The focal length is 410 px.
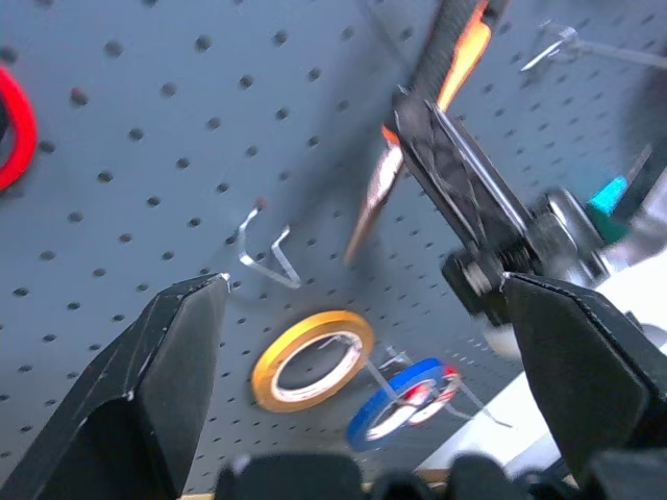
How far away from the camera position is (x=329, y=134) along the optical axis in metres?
0.224

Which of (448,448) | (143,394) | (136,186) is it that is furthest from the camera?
(448,448)

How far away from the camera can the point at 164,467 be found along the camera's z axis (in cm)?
6.7

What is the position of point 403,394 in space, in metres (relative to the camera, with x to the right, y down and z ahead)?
(0.074, 0.150, 0.432)

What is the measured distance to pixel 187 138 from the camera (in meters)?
0.190

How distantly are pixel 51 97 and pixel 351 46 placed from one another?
0.438 feet

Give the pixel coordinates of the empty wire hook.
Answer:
[246, 259]

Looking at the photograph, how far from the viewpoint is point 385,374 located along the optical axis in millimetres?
408

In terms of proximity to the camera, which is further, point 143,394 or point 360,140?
point 360,140

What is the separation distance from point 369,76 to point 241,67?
68 mm

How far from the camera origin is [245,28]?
178 millimetres

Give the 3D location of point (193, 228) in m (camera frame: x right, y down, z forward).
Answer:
(-0.075, -0.012, 0.218)

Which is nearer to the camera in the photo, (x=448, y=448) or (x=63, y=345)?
(x=63, y=345)

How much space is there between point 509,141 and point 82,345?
12.06 inches

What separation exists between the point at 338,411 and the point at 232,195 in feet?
0.908

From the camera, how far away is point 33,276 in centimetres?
19.3

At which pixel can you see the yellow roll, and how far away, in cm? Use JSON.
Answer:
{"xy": [313, 359], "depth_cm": 33.6}

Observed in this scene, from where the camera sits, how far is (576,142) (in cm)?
33.1

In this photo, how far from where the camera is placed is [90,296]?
0.701 feet
